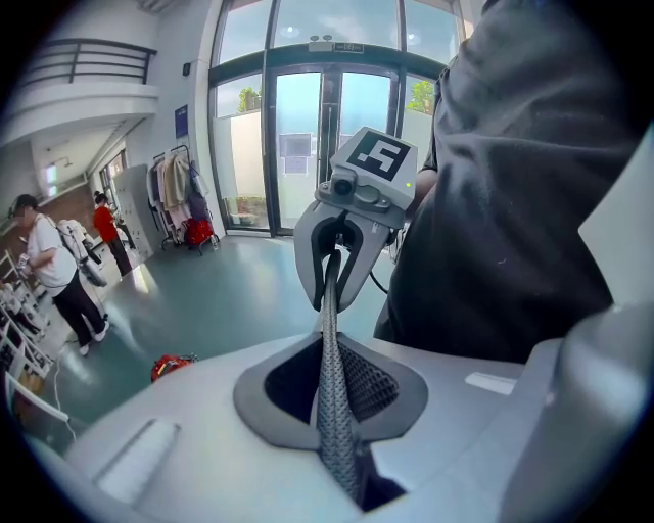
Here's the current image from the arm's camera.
1. How much further from the camera does the spot at 376,269 appear to be than the spot at 193,334, in centimetres?
72 cm
2. How much further from the camera does the spot at 225,266 appear to be than the spot at 254,333, in centimetres?
51 cm
3. How distant is the spot at 323,163 from the spot at 381,264, in centimetres?
124 cm
